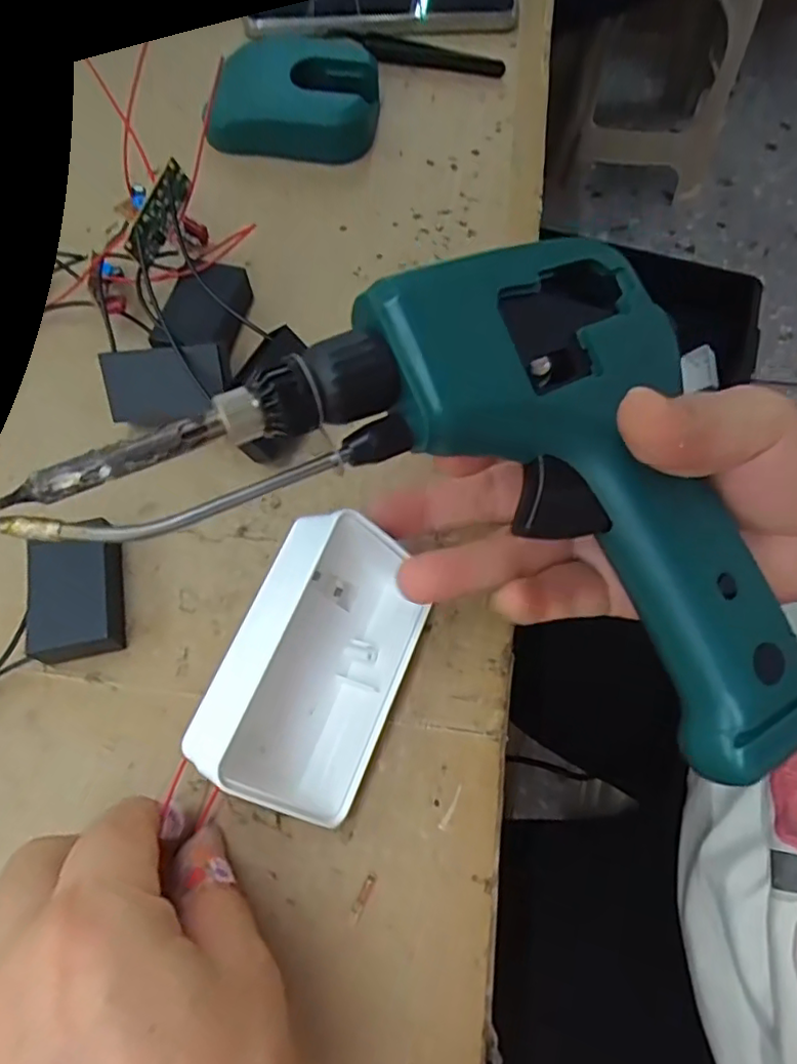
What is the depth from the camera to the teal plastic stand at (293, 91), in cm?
33.3
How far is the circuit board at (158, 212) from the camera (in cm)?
26.2
